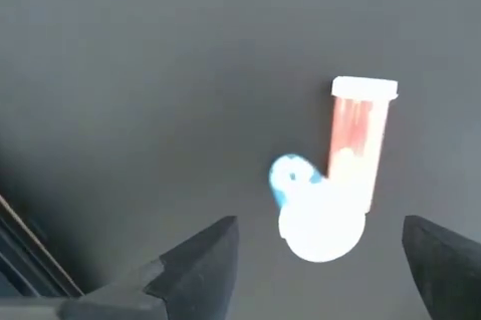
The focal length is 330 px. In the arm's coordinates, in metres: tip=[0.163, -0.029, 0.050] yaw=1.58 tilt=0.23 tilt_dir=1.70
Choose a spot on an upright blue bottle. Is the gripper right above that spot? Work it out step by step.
Upright blue bottle: at (312, 208)
Spot straight below the gripper: (319, 231)
Gap right in the picture ≈ -0.003 m
Gap up in the picture ≈ 0.011 m
Picture right, in the arm's axes = (cos(yaw), sin(yaw)) = (cos(1.58), sin(1.58)) = (-0.009, 1.000)
Picture up, in the arm's axes = (-sin(yaw), cos(yaw)) = (-1.000, -0.009)
Move = gap right · picture right + gap up · picture up = -0.003 · (-0.009, 1.000) + 0.011 · (-1.000, -0.009) = (-0.011, -0.003) m
New position = tip + move = (0.163, -0.029) + (-0.011, -0.003) = (0.152, -0.032) m
Distance to move = √((-0.011)² + (-0.003)²) = 0.011 m
Lined up (within 0.02 m)? 0.011 < 0.02, so yes
